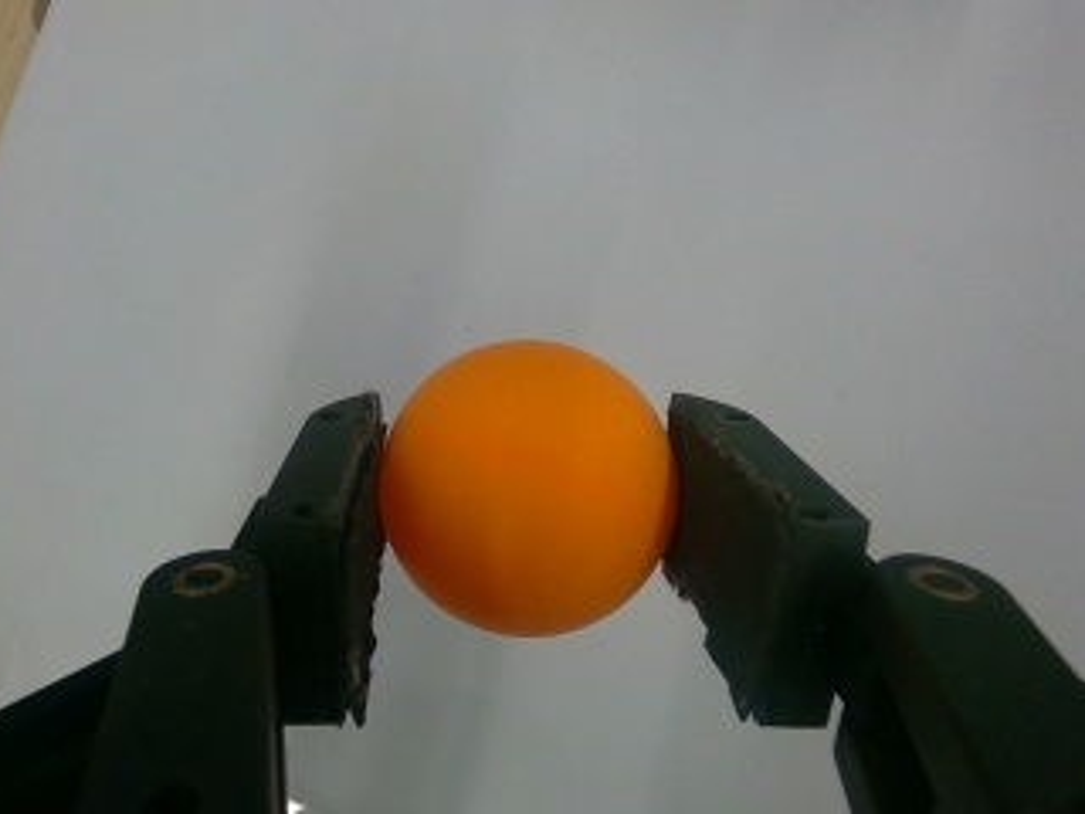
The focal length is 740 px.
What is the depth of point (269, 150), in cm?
30.9
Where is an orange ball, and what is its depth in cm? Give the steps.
Position in the image: (527, 466)
Edges: (381, 486), (673, 486)
Apparent span = 673 - 381 = 292 px
Actual span ≈ 3.3 cm
Distance from the camera = focal length × actual span / apparent span = 740 × 3.3 / 292 = 8.4 cm
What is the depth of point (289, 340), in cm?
28.8
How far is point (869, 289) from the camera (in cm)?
24.4
